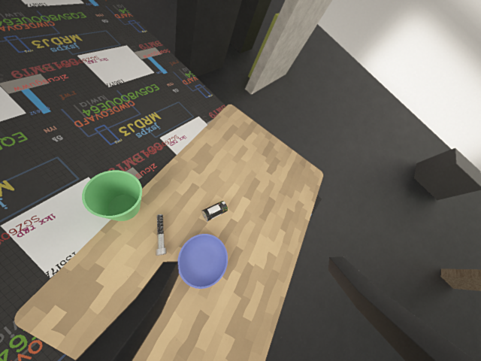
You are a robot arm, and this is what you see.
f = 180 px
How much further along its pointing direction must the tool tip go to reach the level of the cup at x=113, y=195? ~22.2 centimetres
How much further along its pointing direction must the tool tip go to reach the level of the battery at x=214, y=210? ~25.4 centimetres
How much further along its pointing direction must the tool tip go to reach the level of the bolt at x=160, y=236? ~20.6 centimetres
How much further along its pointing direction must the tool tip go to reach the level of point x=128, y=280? ~16.6 centimetres
